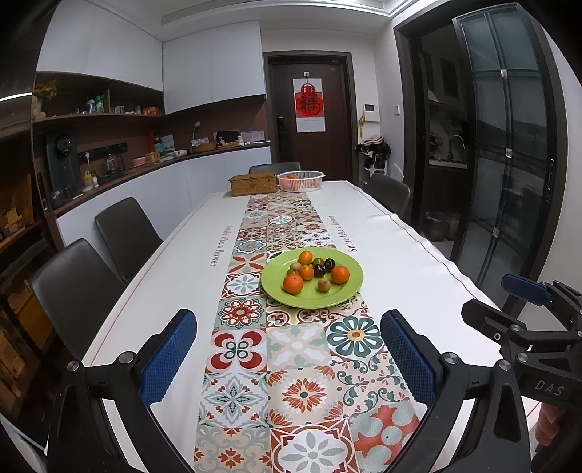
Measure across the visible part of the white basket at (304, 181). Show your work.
Actual size ≈ 23.6 cm
Opposite edges: (278, 181), (322, 181)
Size in the image = 322 - 278 = 44 px
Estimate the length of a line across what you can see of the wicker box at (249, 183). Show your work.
Actual size ≈ 25.1 cm
Opposite edges: (230, 186), (276, 181)
Size in the image = √((276 - 230)² + (186 - 181)²) = 46 px
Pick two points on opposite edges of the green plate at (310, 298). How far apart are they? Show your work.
Actual size ≈ 21.9 cm
Opposite edges: (260, 278), (363, 278)
Size in the image = 363 - 260 = 103 px
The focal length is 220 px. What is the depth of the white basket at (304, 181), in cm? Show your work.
Depth = focal length × actual size / size in the image = 220 × 23.6 / 44 = 118.0 cm
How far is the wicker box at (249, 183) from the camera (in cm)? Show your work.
Depth = focal length × actual size / size in the image = 220 × 25.1 / 46 = 120.0 cm
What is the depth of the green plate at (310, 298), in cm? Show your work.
Depth = focal length × actual size / size in the image = 220 × 21.9 / 103 = 46.8 cm
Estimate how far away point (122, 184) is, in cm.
104.0
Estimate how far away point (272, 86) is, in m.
2.00
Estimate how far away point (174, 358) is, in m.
0.08
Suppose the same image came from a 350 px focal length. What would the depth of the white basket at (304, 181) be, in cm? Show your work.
Depth = focal length × actual size / size in the image = 350 × 23.6 / 44 = 187.7 cm
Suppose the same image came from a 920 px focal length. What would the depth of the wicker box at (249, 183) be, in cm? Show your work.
Depth = focal length × actual size / size in the image = 920 × 25.1 / 46 = 502.0 cm
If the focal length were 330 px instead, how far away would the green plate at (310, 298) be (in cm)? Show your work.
Depth = focal length × actual size / size in the image = 330 × 21.9 / 103 = 70.2 cm
